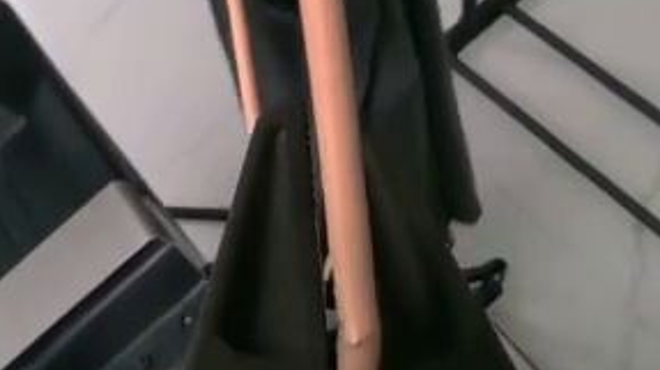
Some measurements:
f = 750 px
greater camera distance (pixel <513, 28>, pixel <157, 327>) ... Pixel <513, 28>
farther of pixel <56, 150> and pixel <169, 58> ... Pixel <169, 58>
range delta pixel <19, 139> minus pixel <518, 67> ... -79 cm
